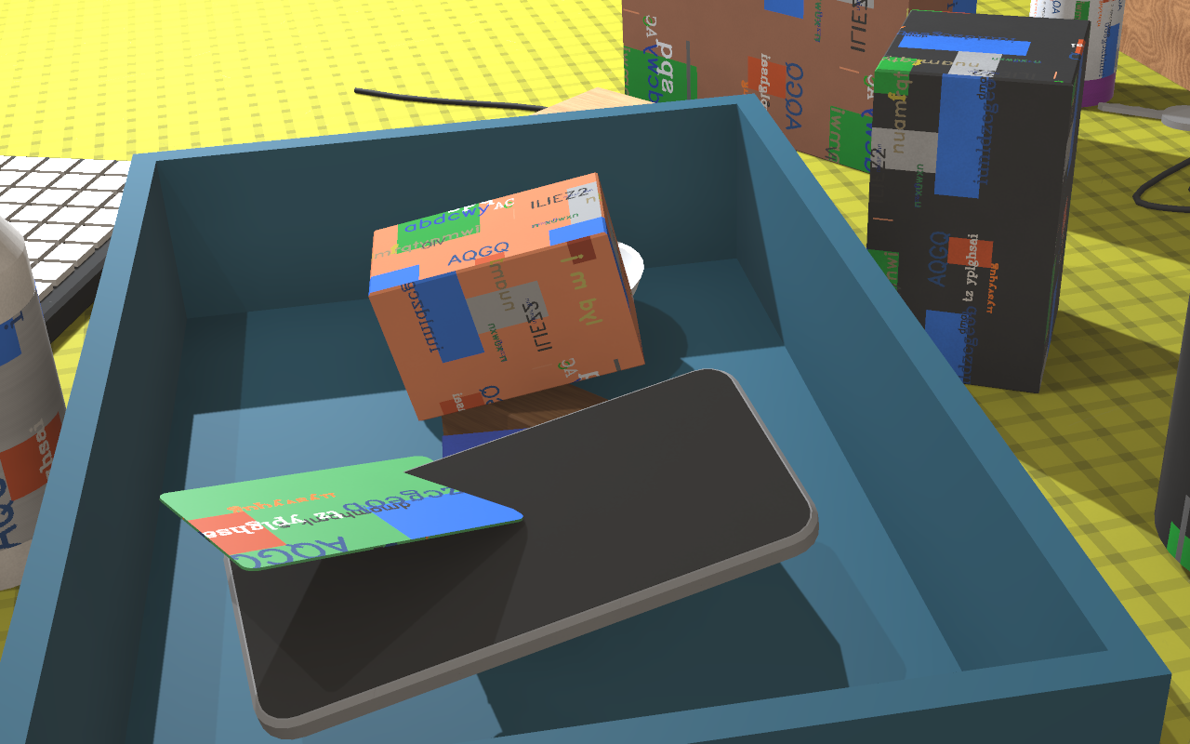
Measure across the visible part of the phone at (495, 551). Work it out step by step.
True span: about 15.8 cm
Edges: (241, 645), (778, 448)
Span in the image = sqrt((778 - 241)^2 + (645 - 448)^2) = 572 px
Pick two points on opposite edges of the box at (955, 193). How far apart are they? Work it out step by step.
True span: about 7.2 cm
Edges: (869, 184), (1069, 207)
Span in the image = sqrt((1069 - 869)^2 + (207 - 184)^2) = 201 px
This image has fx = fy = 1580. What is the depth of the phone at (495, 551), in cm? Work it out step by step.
Depth = focal length * true span / span in the image = 1580 * 15.8 / 572 = 43.6 cm
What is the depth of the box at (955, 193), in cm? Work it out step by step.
Depth = focal length * true span / span in the image = 1580 * 7.2 / 201 = 56.6 cm
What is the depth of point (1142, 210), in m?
0.732
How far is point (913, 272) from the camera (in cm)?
58.8
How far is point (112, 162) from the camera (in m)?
0.795
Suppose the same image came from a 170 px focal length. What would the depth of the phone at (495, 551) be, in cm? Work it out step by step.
Depth = focal length * true span / span in the image = 170 * 15.8 / 572 = 4.7 cm
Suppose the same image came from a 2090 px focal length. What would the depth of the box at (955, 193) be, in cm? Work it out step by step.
Depth = focal length * true span / span in the image = 2090 * 7.2 / 201 = 74.9 cm
